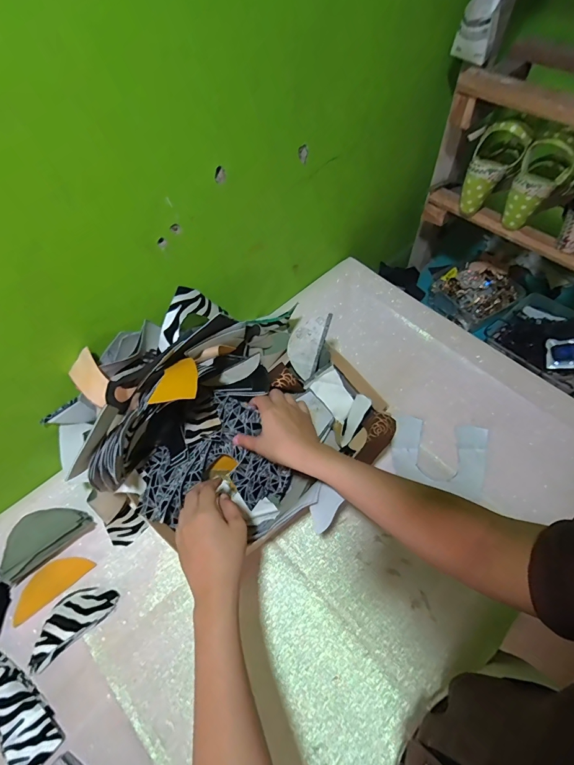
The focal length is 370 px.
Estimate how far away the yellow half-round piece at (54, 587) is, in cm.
51.9
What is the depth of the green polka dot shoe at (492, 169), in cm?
65.6
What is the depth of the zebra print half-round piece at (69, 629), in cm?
48.9
